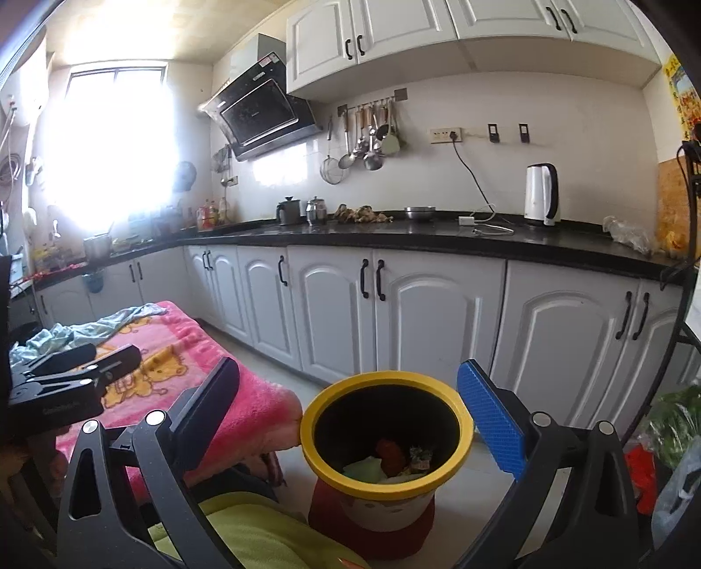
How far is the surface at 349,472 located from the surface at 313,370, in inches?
28.3 in
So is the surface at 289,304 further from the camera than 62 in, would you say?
no
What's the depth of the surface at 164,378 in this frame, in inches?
16.0 in
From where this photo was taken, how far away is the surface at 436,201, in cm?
117.8 cm
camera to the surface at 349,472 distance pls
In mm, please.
468 mm
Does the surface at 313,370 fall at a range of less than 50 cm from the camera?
no
